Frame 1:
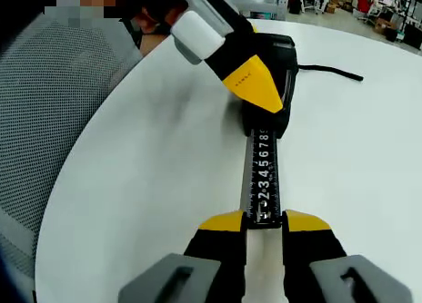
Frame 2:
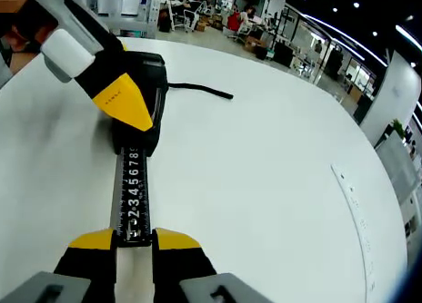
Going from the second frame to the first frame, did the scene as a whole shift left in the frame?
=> No
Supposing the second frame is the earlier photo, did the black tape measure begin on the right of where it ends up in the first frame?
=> No
